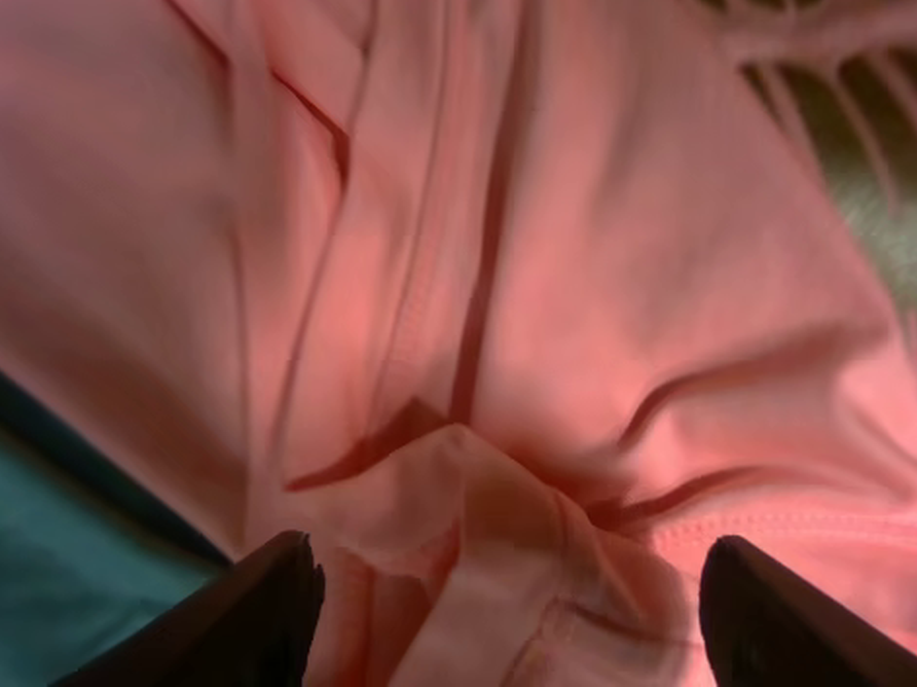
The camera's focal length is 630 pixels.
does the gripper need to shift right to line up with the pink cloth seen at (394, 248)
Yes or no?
No

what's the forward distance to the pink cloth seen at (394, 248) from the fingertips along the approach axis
4.7 cm in the pointing direction.

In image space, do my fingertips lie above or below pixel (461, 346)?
The fingertips appear below pixel (461, 346) in the frame.

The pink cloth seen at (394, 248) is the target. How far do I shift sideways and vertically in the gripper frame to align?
Shift 2.2 cm to the left and 3.5 cm up.

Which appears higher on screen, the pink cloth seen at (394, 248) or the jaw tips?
The pink cloth seen at (394, 248) is higher in the shot.

